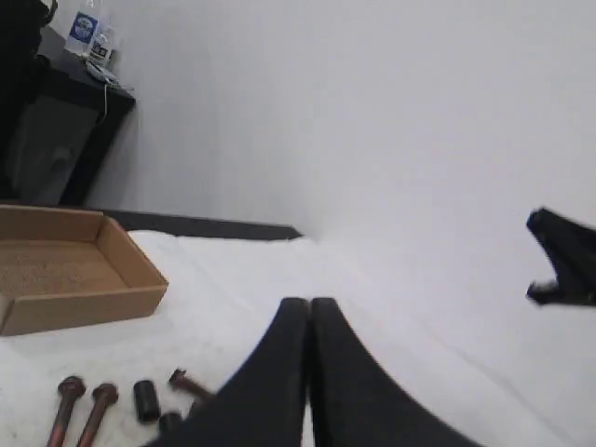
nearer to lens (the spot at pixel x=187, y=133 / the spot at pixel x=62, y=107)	the spot at pixel x=187, y=133
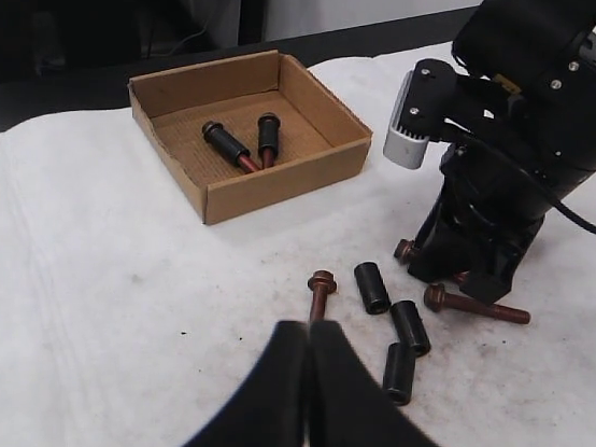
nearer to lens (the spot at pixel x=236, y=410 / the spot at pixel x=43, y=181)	the spot at pixel x=236, y=410
